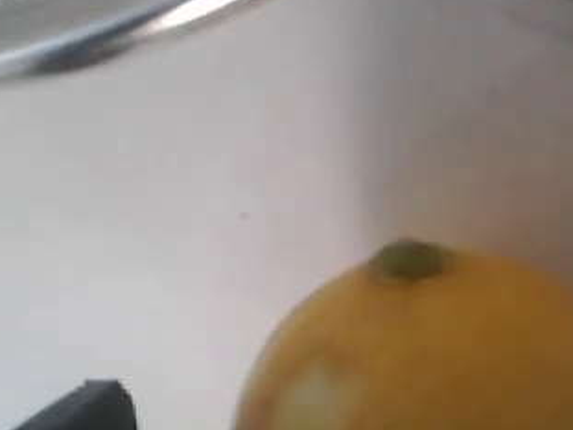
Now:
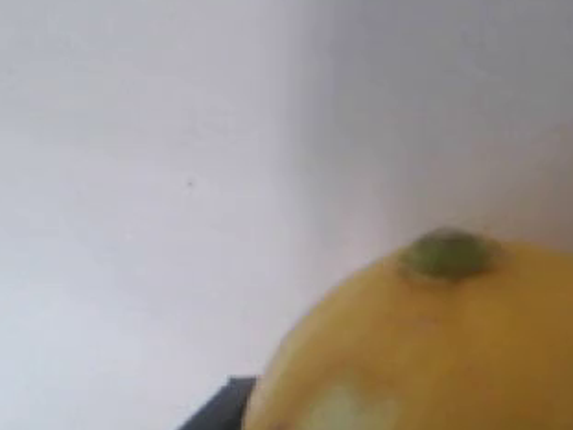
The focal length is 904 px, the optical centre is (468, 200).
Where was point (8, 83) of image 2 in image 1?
[86, 130]
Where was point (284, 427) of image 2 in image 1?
moved
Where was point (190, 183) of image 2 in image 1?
[242, 213]
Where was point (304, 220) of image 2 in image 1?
[340, 244]
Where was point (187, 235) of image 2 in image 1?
[239, 258]
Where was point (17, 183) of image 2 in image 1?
[94, 216]
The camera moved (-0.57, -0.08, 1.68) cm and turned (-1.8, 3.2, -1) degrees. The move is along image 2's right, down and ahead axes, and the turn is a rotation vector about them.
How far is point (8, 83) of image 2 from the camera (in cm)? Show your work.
Same point in image 1: (86, 130)
Lens distortion: small
With the camera's turn undone = (86, 130) rotated by (1.8, -3.2, 1) degrees = (25, 92)
Shift in x = 25 − 8 = 17 px
Pixels from centre = 25 − 468 = -443 px
Depth = (focal length × move right − pixels from centre × move ahead) ÷ shift = (904 × (-0.57) − (-443) × 1.68) ÷ 17 = (-515.28 − (-744.24)) ÷ 17 = 228.96 ÷ 17 = 13.5 cm
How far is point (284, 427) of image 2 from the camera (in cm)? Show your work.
Same point in image 1: it moved, so can't triangulate
Estimated depth ≈ 8.8 cm
